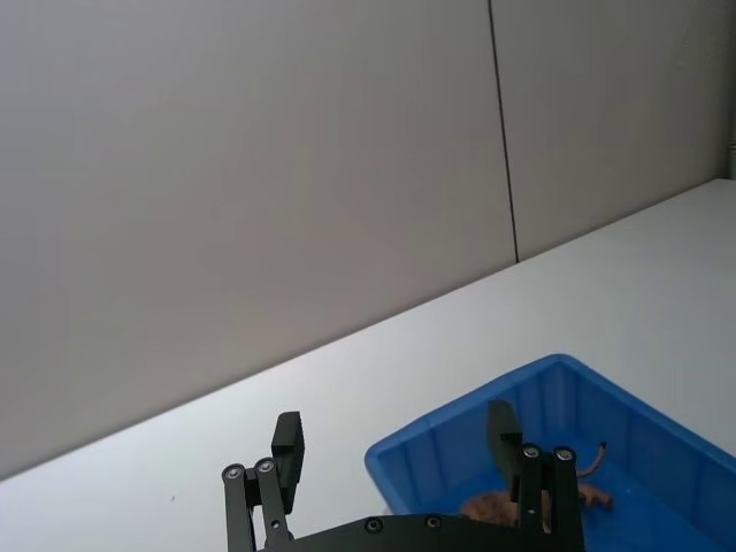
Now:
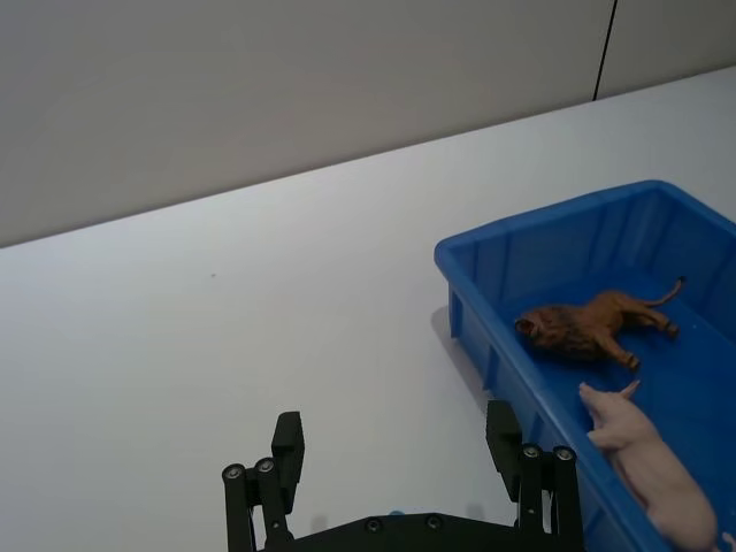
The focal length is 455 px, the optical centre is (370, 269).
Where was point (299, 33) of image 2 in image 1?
[245, 258]
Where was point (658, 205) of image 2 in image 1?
[565, 375]
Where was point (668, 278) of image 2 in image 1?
[595, 441]
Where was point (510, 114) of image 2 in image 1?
[446, 286]
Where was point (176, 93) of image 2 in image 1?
[139, 324]
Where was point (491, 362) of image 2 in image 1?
out of view
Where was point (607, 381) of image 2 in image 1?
out of view
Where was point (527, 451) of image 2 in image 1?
on the gripper
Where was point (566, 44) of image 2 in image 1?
[479, 223]
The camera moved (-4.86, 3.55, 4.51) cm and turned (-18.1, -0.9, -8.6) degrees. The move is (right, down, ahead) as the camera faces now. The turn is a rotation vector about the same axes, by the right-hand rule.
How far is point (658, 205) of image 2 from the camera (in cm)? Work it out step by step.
Same point in image 1: (565, 375)
Lens distortion: small
Without the rotation = (565, 375) rotated by (18.1, 0.9, 8.6) degrees = (560, 258)
Parallax in x = 560 - 658 = -98 px
Pixels from centre = 560 - 370 = 190 px
Depth = (focal length · move right - pixels from centre · move ahead) / parallax = (455 · (-4.86) - 190 · 4.51) / (-98) = (-2211.3 - 856.9) / (-98) = -3068.2 / (-98) = 31.3 cm
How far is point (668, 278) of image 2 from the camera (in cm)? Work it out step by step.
Same point in image 1: (595, 441)
Lens distortion: small
Without the rotation = (595, 441) rotated by (18.1, 0.9, 8.6) degrees = (571, 320)
Parallax in x = 571 - 668 = -97 px
Pixels from centre = 571 - 370 = 201 px
Depth = (focal length · move right - pixels from centre · move ahead) / parallax = (455 · (-4.86) - 201 · 4.51) / (-97) = (-2211.3 - 906.51) / (-97) = -3117.81 / (-97) = 32.1 cm
